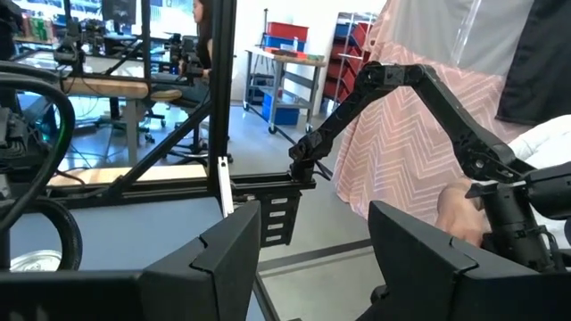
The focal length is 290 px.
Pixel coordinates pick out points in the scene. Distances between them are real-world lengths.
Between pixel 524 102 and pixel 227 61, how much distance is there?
1922mm

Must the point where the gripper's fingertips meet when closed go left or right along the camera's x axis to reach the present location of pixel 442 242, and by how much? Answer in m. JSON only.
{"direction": "right", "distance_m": 0.028}

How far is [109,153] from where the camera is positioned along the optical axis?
2.43 metres

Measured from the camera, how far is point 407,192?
2.19 meters

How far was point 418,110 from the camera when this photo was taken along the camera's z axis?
206.5cm

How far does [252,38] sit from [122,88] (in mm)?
3022

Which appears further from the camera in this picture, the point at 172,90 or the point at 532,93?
the point at 172,90

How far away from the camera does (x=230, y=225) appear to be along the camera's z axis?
0.08m

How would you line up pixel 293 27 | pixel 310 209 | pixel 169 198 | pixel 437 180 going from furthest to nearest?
pixel 293 27, pixel 310 209, pixel 437 180, pixel 169 198

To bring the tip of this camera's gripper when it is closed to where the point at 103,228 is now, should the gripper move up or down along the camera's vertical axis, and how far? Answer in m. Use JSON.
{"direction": "down", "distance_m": 0.105}

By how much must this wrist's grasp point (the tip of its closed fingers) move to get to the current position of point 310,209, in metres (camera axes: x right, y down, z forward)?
(0.188, 0.388, 2.392)

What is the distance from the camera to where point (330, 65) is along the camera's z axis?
4.57 m

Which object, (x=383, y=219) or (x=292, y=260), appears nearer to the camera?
(x=383, y=219)

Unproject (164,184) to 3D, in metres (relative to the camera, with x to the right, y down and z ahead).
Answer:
(-0.290, 0.050, 0.676)

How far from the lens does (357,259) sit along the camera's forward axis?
6.561 feet

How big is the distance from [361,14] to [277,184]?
422.9 cm

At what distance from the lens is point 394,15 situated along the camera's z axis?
2323 mm

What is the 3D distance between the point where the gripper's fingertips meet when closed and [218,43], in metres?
0.52

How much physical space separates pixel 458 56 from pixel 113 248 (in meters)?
2.30

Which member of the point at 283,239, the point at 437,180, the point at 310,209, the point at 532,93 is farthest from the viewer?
the point at 310,209

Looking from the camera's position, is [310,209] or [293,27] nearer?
[310,209]

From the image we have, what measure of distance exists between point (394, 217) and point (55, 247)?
592 millimetres

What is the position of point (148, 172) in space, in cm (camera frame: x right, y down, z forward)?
(-34.6, 2.4, 71.3)

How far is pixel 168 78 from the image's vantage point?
207.6 cm

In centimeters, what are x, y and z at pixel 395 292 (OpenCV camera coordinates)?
(3.2, 3.8, 8.5)

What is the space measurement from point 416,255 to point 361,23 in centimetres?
475.1

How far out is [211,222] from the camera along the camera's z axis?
2.021 ft
